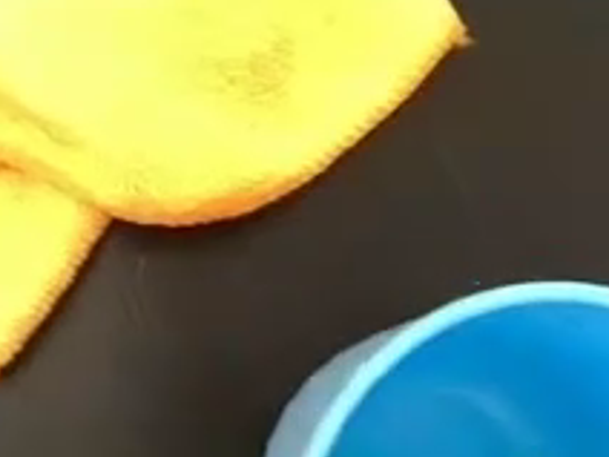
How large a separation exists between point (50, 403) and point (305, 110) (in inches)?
3.55

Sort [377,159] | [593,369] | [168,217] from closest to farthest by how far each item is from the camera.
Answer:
[593,369] < [168,217] < [377,159]

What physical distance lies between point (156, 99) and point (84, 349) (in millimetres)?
62

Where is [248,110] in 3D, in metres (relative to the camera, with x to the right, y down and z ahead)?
(-0.012, -0.025, 0.212)

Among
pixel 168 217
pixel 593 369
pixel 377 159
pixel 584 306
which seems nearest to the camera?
pixel 584 306

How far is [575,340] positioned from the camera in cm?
16.3

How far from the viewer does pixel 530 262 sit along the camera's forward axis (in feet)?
0.781

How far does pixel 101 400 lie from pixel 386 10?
0.371 feet

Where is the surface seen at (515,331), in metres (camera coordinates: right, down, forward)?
(0.039, 0.019, 0.171)

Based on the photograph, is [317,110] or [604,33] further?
[604,33]

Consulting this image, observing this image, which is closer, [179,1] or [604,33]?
[179,1]

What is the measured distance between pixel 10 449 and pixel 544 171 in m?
0.149

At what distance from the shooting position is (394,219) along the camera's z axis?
0.234m

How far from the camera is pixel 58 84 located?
187mm

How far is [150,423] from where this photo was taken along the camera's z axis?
0.217m

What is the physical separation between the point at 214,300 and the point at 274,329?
1.6cm

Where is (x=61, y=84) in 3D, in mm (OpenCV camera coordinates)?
(-47, -27, 187)

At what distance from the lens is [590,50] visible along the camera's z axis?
0.250 m

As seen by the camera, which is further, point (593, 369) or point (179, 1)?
point (179, 1)

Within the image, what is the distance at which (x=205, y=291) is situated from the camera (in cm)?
22.5

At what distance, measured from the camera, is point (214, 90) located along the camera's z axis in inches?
8.15

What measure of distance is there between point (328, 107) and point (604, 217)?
7.9 centimetres

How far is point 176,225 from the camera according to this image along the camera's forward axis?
0.743 feet
